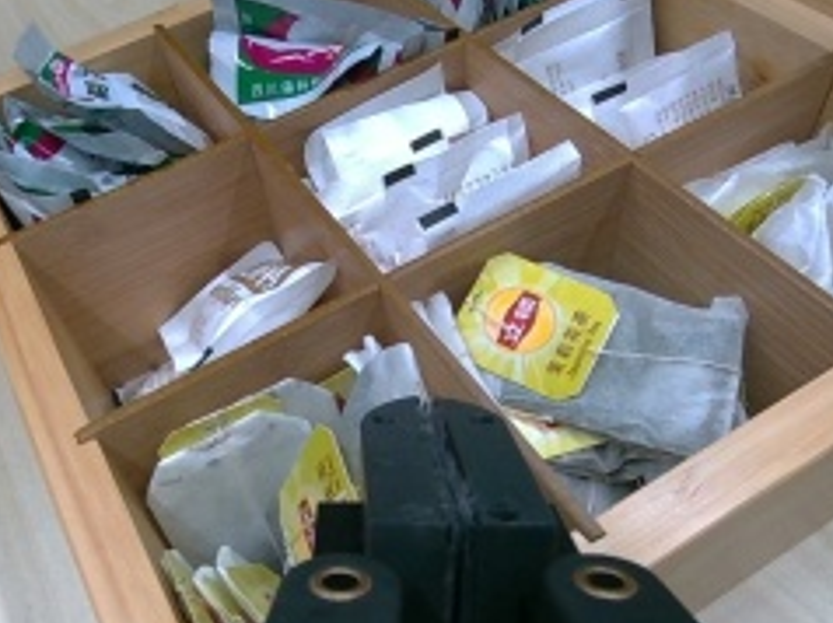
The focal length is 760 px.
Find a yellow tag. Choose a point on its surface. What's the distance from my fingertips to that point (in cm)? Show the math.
Where the fingertips would meet: pixel (419, 453), depth ≈ 11.2 cm
Yellow tag: pixel (537, 320), depth ≈ 17.1 cm
Ahead = object depth - fingertip depth = 17.1 - 11.2 = 5.9 cm
Right of the fingertips ≈ 3.1 cm
Down from the fingertips ≈ -2.6 cm
Total distance = √(ahead² + right² + down²) = √(5.9² + 3.1² + (-2.6)²) = 7.2 cm
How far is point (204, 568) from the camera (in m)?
0.15
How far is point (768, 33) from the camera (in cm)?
20.7
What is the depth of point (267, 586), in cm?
14.9
